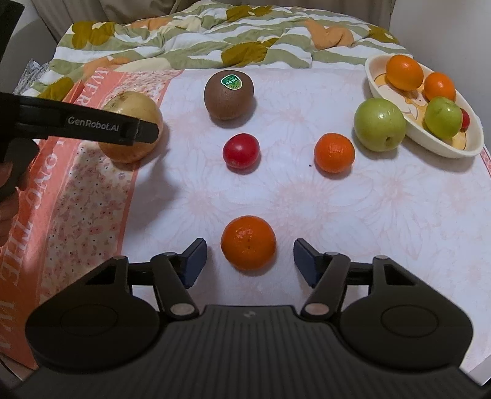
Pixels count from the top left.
<question>If the brown kiwi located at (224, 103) slid steadily rightward across the picture while the green apple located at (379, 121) stayed put, would their side-to-side gap shrink at first?</question>
<answer>Yes</answer>
<question>Which side edge, right or left, could the green apple reach with the shorter sideways trip?</question>
<answer>Right</answer>
